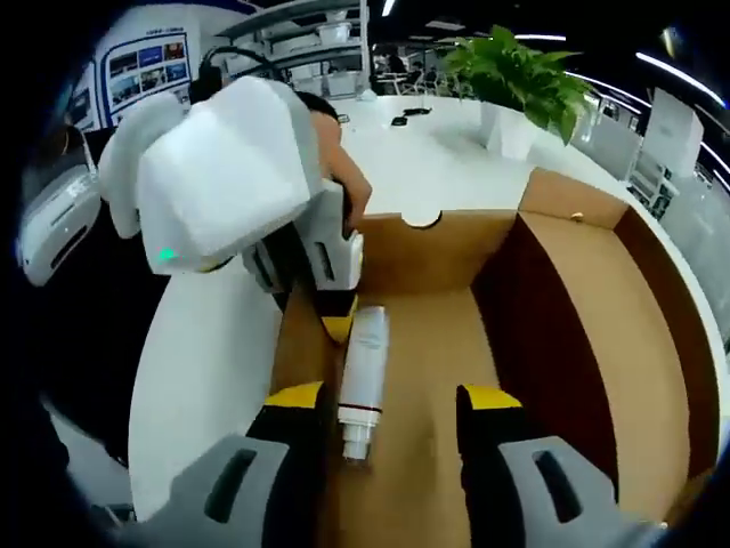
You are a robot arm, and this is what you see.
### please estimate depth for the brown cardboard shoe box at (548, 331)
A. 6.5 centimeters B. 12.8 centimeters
B. 12.8 centimeters

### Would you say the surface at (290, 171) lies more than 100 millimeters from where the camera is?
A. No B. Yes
A. No

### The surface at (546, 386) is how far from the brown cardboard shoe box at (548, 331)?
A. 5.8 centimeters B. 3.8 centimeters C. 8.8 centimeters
B. 3.8 centimeters

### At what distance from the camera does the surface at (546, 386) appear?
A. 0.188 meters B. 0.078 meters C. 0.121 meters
C. 0.121 meters

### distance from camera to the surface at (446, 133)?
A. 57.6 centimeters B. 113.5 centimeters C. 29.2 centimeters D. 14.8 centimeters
A. 57.6 centimeters

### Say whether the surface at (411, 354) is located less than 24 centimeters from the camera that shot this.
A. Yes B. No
A. Yes

